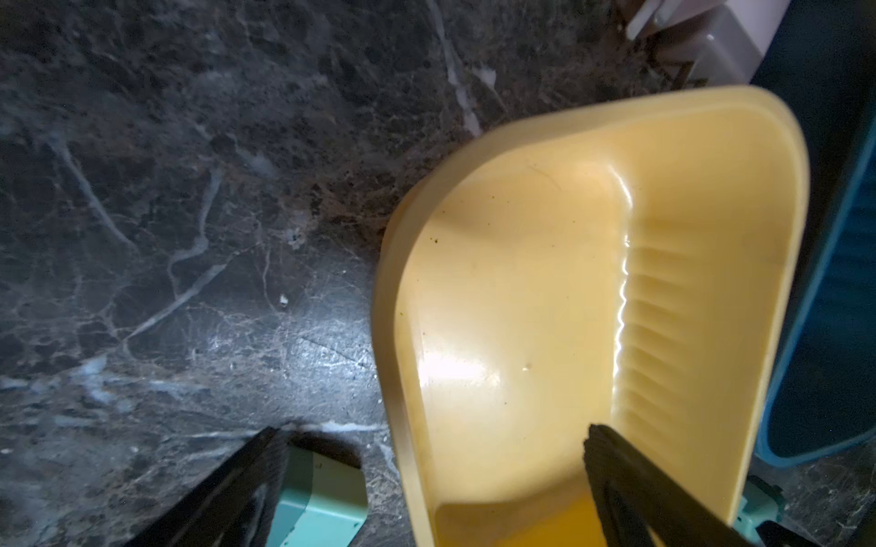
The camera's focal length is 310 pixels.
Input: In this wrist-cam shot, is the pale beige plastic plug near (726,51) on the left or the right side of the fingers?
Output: That's right.
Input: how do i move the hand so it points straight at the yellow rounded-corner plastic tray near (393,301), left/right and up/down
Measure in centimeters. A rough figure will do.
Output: Needs 1 cm to the left and 5 cm up to point at the yellow rounded-corner plastic tray.
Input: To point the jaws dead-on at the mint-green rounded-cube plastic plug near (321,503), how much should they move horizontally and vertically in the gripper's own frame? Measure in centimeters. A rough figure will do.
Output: That's 5 cm to the left and 6 cm down.
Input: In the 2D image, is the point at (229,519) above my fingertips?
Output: No.
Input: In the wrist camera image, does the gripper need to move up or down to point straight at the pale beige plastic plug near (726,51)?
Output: The gripper should go up.
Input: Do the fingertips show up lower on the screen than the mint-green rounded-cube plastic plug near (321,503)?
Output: No.
